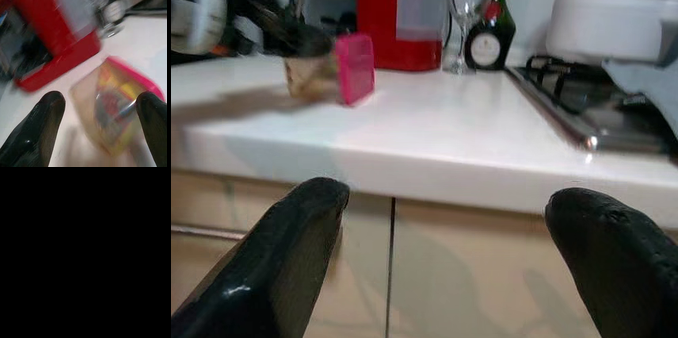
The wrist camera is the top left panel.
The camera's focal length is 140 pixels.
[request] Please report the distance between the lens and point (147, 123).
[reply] approximately 8.3 centimetres
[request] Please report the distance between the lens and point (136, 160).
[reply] approximately 12.8 centimetres
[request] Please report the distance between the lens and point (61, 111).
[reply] approximately 9.9 centimetres
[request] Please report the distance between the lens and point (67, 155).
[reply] approximately 18.1 centimetres
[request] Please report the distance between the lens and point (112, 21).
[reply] approximately 43.8 centimetres
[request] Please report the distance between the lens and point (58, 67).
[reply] approximately 34.7 centimetres
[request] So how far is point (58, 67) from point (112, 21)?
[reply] approximately 23.8 centimetres
